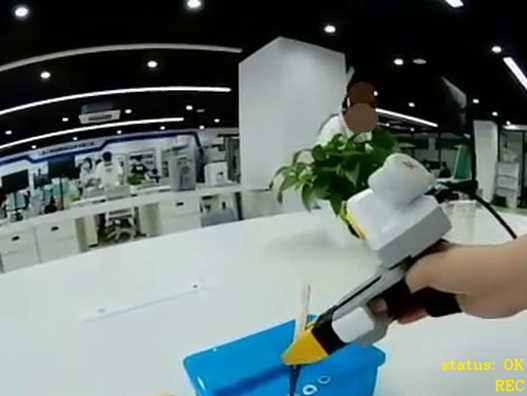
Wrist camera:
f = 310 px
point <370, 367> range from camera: 23.5 cm.
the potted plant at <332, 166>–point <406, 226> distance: 58.2 cm.
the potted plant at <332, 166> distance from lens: 77.0 cm.
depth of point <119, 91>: 456.1 cm.
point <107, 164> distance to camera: 491.4 cm.
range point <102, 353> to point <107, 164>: 528.8 cm.
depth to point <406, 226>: 20.1 cm.
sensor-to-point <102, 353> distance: 35.4 cm.
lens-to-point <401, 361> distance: 29.9 cm.
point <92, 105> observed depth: 488.6 cm.
